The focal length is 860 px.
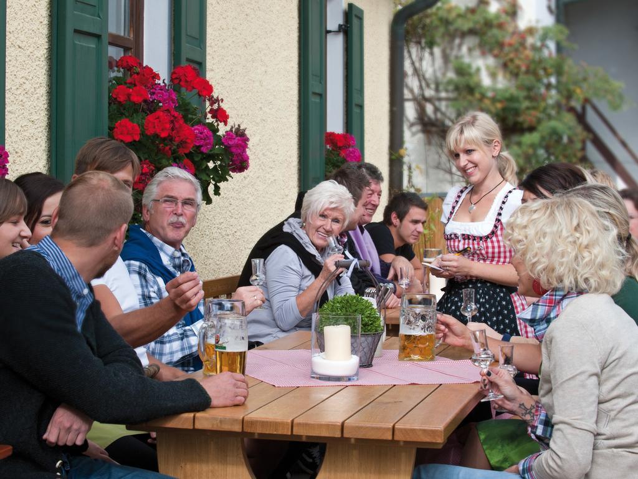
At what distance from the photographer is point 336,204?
159 inches

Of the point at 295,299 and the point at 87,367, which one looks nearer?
the point at 87,367

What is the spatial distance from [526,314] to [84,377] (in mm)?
1284

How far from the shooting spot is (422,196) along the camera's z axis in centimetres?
884

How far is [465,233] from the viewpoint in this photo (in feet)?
13.7

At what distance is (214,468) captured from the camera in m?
2.30

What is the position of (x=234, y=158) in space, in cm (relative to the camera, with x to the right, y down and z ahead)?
(-41, -39, 416)

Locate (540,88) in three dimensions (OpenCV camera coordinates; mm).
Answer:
(3677, -2498, 14227)

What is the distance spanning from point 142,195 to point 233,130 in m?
0.79

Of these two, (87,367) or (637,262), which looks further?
(637,262)

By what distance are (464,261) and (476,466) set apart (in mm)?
1346

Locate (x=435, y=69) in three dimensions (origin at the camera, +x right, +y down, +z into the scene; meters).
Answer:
(1.86, -2.70, 13.64)

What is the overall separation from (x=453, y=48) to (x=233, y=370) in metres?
12.2

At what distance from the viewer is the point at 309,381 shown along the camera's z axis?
8.45 feet

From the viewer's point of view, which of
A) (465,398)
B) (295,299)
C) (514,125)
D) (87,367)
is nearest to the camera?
(87,367)

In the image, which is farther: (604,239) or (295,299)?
(295,299)

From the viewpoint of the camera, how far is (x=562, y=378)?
82.4 inches

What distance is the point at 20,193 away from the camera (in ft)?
8.58

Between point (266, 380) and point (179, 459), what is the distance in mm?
393

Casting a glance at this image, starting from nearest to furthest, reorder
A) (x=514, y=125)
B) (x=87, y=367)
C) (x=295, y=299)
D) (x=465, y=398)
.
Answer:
1. (x=87, y=367)
2. (x=465, y=398)
3. (x=295, y=299)
4. (x=514, y=125)

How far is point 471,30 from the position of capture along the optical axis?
45.7 ft

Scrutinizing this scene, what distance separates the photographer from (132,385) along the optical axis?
81.4 inches

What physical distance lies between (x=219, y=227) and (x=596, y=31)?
13.7 metres
